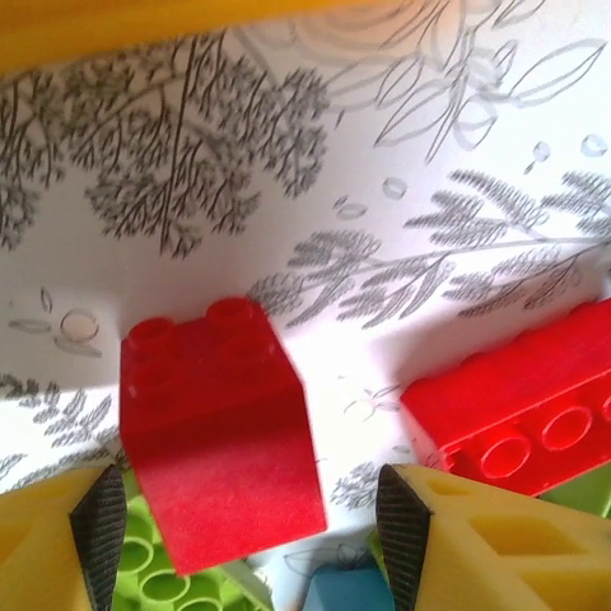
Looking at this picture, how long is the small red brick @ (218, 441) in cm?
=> The physical length of the small red brick @ (218, 441) comes to roughly 4.7 centimetres.
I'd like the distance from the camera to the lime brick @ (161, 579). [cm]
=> The scene depth at the lime brick @ (161, 579) is 12.8 centimetres.
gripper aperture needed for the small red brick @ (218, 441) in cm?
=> The width of the small red brick @ (218, 441) is 3.0 centimetres.
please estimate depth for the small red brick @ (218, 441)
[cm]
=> The depth of the small red brick @ (218, 441) is 8.1 centimetres.
